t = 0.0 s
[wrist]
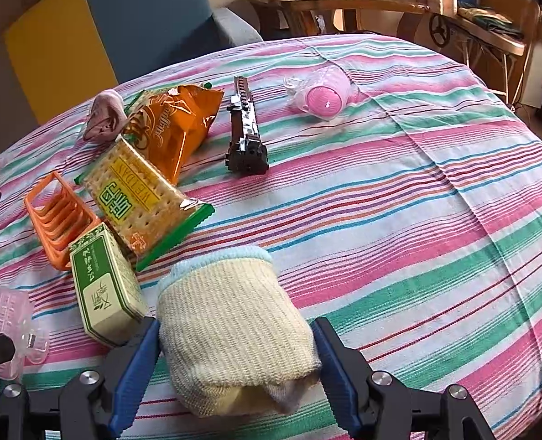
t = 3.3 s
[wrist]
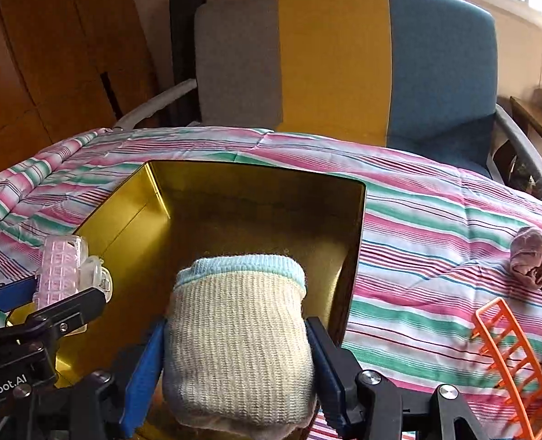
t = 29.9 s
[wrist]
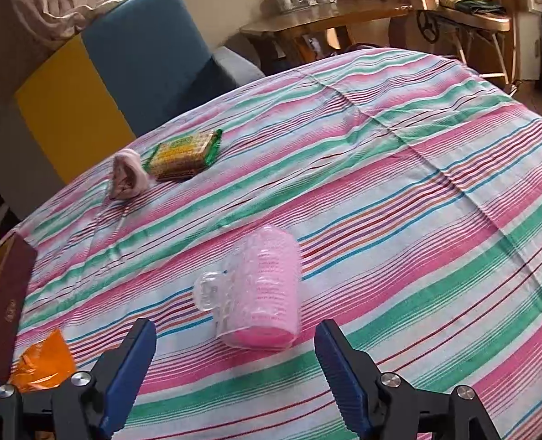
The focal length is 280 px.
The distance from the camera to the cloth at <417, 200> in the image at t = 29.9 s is 18.6 cm.
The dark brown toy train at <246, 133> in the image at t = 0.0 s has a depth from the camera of 19.7 cm.
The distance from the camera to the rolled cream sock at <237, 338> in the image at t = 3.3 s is 9.1 cm.
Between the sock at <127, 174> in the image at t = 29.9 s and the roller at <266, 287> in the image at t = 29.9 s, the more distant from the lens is the sock.
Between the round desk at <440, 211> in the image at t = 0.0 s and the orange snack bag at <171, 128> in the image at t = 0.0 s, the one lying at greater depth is the orange snack bag.
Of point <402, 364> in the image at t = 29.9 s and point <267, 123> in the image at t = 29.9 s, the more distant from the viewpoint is point <267, 123> in the image at t = 29.9 s.
